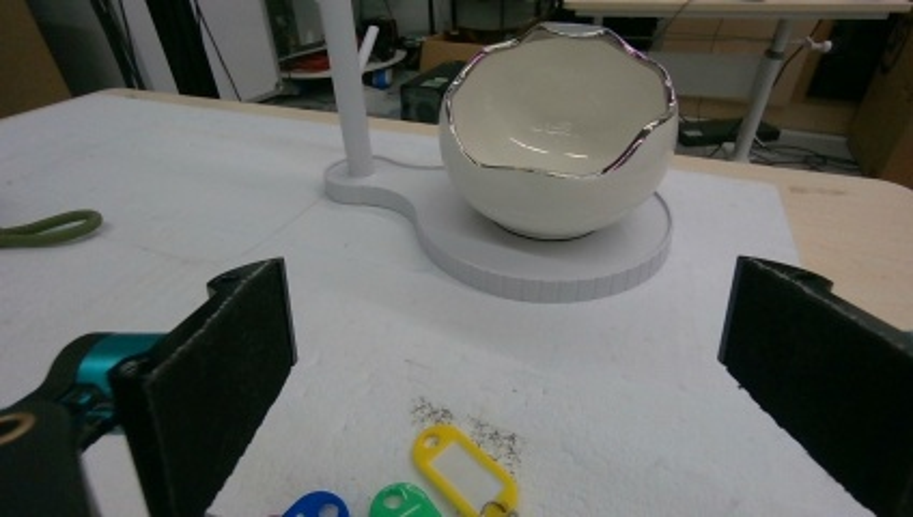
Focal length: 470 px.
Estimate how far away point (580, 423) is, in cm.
19.5
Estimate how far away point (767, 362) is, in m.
0.082
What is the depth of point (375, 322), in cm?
24.8
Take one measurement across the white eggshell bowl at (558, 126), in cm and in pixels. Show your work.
Real size ≈ 12.3 cm
Edge pixels: (440, 131), (675, 131)
Apparent size = 675 - 440 = 235 px
